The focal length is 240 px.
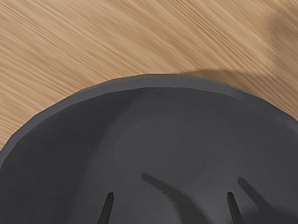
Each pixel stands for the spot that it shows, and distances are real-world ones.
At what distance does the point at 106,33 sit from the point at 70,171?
0.281 ft

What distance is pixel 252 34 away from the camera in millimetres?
122

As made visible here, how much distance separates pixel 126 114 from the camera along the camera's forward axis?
0.144 m

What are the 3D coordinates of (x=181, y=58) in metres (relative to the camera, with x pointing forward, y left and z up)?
(0.131, -0.018, 0.030)

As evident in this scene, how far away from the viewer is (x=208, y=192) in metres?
0.173

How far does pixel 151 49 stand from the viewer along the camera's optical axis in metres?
0.129

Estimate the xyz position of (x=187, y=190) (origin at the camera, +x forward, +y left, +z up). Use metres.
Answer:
(0.177, -0.028, -0.058)

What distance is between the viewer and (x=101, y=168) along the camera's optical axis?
166 millimetres

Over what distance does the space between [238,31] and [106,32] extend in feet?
0.228

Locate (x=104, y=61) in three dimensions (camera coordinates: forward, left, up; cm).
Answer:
(13.4, 2.5, 2.8)

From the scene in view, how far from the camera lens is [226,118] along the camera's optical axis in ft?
0.442

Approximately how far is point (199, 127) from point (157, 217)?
0.080m

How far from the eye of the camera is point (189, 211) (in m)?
0.178

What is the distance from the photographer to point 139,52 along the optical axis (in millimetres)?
130

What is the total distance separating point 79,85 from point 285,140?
11.3cm

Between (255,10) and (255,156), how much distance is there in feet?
0.271

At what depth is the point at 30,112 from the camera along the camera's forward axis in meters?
0.153
